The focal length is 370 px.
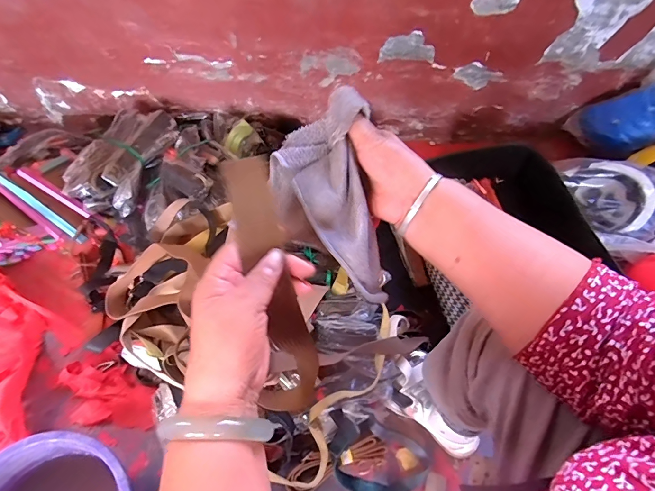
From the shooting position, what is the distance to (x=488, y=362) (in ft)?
1.312

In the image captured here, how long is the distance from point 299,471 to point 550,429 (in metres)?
0.470

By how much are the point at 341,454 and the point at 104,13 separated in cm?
105.2

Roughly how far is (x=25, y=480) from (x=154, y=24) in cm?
95.4

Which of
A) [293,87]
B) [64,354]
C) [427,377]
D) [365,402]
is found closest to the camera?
[427,377]

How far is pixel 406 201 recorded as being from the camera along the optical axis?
0.333 metres

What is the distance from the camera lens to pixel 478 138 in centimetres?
112.0

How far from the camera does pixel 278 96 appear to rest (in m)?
1.025

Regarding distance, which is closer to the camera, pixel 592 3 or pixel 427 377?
pixel 427 377

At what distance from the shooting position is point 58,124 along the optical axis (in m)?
1.121

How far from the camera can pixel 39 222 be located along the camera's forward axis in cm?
81.0

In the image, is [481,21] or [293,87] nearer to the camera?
[481,21]

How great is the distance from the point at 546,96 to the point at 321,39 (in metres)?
0.646

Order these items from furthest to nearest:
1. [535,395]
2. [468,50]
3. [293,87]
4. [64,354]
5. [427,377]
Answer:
[293,87] > [468,50] > [64,354] > [427,377] > [535,395]

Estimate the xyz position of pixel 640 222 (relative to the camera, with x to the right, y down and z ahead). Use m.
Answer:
(0.702, -0.052, 0.836)

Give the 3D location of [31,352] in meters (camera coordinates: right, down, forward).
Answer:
(-0.616, 0.224, 0.776)

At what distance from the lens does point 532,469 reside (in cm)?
36.5

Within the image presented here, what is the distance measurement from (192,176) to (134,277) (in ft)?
0.848

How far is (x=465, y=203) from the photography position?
323 mm

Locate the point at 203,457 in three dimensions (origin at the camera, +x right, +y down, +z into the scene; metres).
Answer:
(-0.074, 0.125, 0.220)

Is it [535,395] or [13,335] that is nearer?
[535,395]

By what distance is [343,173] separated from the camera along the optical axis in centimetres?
33.7

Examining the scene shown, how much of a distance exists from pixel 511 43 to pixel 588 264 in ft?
2.602
